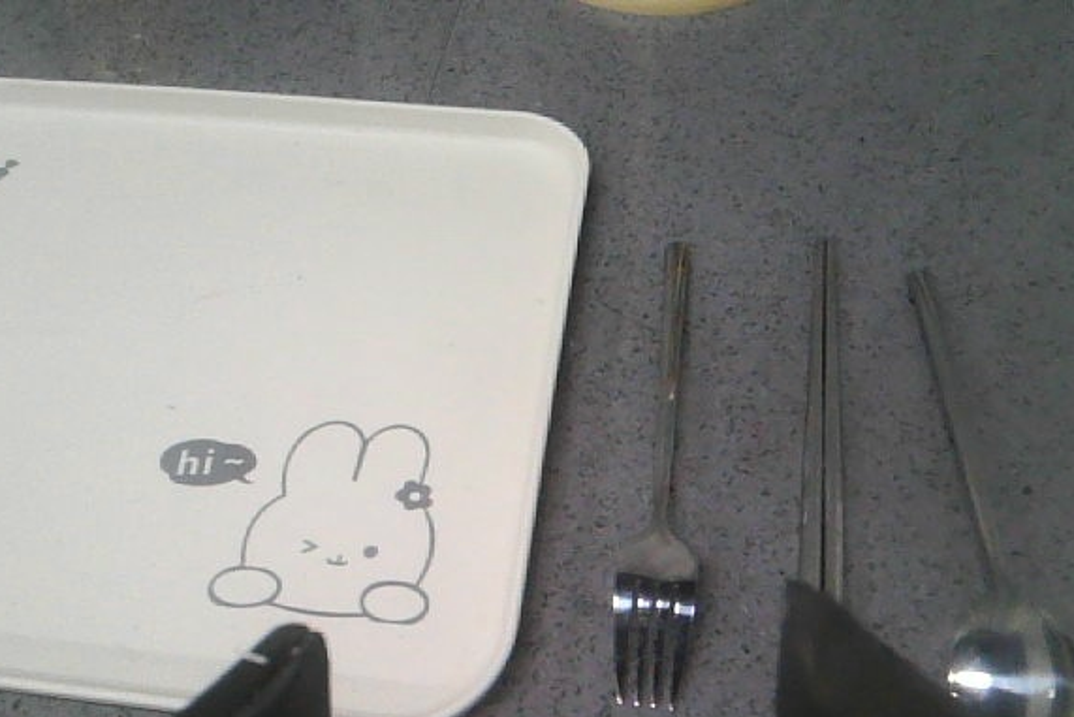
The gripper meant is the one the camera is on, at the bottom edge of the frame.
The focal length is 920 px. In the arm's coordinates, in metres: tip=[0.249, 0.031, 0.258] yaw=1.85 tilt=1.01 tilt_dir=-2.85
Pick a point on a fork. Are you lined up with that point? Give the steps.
Fork: pixel (661, 546)
Spot straight below the gripper: below the picture
Error right in the picture: about 0.028 m
Error up in the picture: about 0.099 m
Picture right, in the arm's axes = (cos(yaw), sin(yaw)) = (cos(1.85), sin(1.85)) = (-0.276, 0.961)
Picture up, in the arm's axes = (-sin(yaw), cos(yaw)) = (-0.961, -0.276)
Move = error right * picture right + error up * picture up = 0.028 * (-0.276, 0.961) + 0.099 * (-0.961, -0.276) = (-0.103, 0.000) m
New position = tip + move = (0.249, 0.031) + (-0.103, 0.000) = (0.146, 0.031) m
Length of the move = sqrt((-0.103)^2 + 0.000^2) = 0.103 m
Lined up (within 0.02 m)? 0.103 >= 0.02, so no
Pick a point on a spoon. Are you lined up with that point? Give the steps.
Spoon: pixel (1003, 642)
Spot straight below the gripper: below the picture
Error right in the picture: about 0.124 m
Error up in the picture: about 0.070 m
Picture right, in the arm's axes = (cos(yaw), sin(yaw)) = (cos(1.85), sin(1.85)) = (-0.276, 0.961)
Picture up, in the arm's axes = (-sin(yaw), cos(yaw)) = (-0.961, -0.276)
Move = error right * picture right + error up * picture up = 0.124 * (-0.276, 0.961) + 0.070 * (-0.961, -0.276) = (-0.101, 0.100) m
New position = tip + move = (0.249, 0.031) + (-0.101, 0.100) = (0.148, 0.131) m
Length of the move = sqrt((-0.101)^2 + 0.100^2) = 0.142 m
Lined up (within 0.02 m)? 0.142 >= 0.02, so no
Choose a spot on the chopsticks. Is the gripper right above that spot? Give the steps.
Chopsticks: pixel (824, 416)
Spot straight below the gripper: below the picture
Error right in the picture: about 0.088 m
Error up in the picture: about 0.151 m
Picture right, in the arm's axes = (cos(yaw), sin(yaw)) = (cos(1.85), sin(1.85)) = (-0.276, 0.961)
Picture up, in the arm's axes = (-sin(yaw), cos(yaw)) = (-0.961, -0.276)
Move = error right * picture right + error up * picture up = 0.088 * (-0.276, 0.961) + 0.151 * (-0.961, -0.276) = (-0.169, 0.043) m
New position = tip + move = (0.249, 0.031) + (-0.169, 0.043) = (0.080, 0.074) m
Length of the move = sqrt((-0.169)^2 + 0.043^2) = 0.174 m
Lined up (within 0.02 m)? 0.174 >= 0.02, so no
